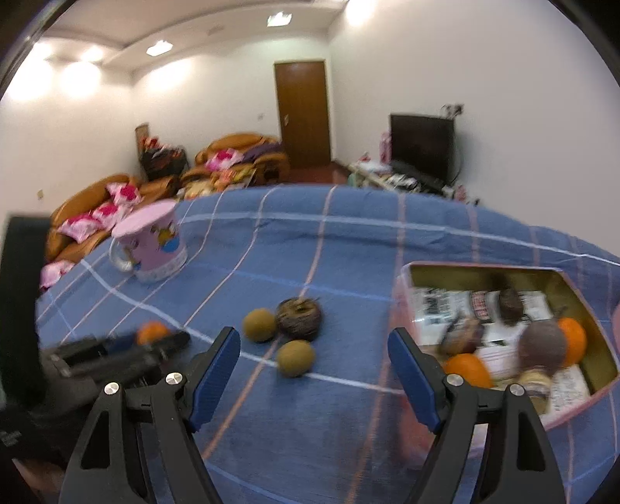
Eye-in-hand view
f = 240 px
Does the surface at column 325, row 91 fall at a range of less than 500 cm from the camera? Yes.
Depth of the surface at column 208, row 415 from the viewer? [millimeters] About 69 mm.
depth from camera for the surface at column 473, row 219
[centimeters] About 22.5 cm.
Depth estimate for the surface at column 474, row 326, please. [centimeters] About 13.6 cm.
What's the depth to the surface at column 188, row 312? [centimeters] About 21.6 cm.
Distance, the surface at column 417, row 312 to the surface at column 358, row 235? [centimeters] About 10.8 cm.
